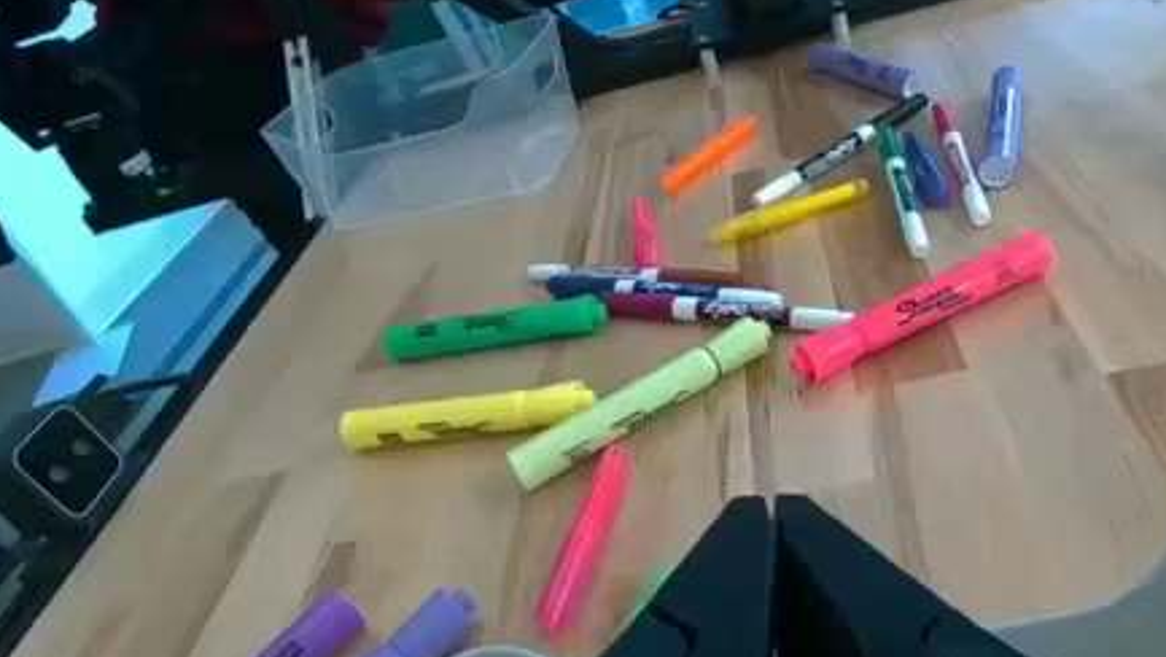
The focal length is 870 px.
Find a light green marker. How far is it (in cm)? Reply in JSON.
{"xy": [566, 442], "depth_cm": 35.1}
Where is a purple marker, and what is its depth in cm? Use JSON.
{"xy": [437, 631], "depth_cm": 28.7}
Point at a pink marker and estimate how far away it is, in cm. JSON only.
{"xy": [585, 539], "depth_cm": 31.0}
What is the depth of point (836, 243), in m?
0.44
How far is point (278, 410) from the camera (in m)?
0.46
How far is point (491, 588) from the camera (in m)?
0.31
